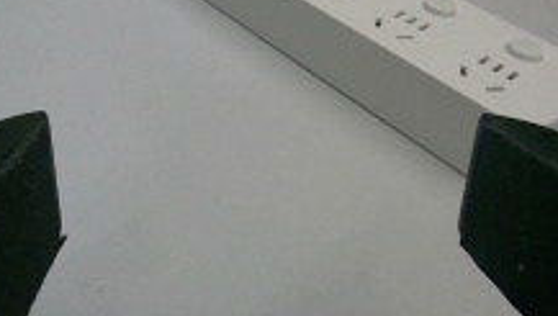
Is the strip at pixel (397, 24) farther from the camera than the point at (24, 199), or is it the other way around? the strip at pixel (397, 24)
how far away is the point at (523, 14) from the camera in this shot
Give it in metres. 0.343 metres
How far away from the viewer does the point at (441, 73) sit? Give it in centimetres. 22.2 centimetres
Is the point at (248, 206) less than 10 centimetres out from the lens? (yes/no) no
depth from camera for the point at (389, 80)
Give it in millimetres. 236 millimetres
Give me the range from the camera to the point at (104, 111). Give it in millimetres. 223 millimetres
